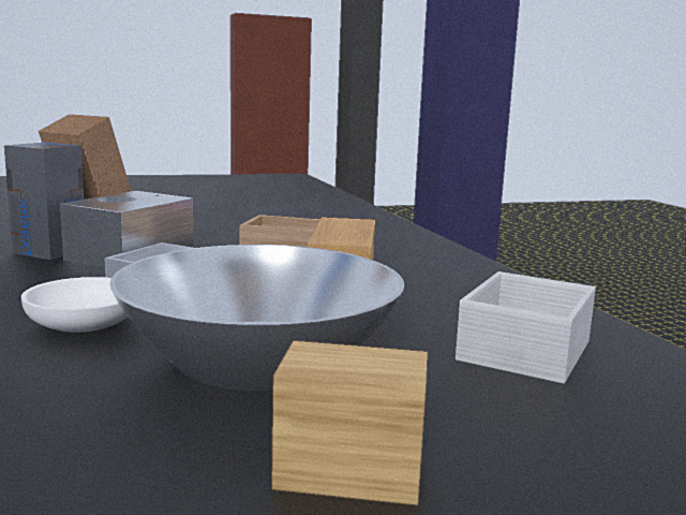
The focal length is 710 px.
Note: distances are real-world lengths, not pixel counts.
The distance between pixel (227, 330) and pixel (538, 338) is 201 millimetres.
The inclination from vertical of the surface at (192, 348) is 34 deg.
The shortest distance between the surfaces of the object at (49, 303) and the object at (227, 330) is 27 millimetres.
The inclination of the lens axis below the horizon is 14 deg.
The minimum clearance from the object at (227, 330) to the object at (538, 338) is 41 millimetres.
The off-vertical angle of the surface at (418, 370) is 90 deg.
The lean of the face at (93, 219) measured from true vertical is 0 deg.
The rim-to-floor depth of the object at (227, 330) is 50 millimetres.
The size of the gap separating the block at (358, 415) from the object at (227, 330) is 26 millimetres.
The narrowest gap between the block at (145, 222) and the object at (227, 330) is 155 millimetres.
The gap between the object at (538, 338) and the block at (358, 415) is 132 millimetres.
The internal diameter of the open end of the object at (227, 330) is 181 millimetres.
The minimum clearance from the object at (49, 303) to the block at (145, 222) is 100 millimetres.
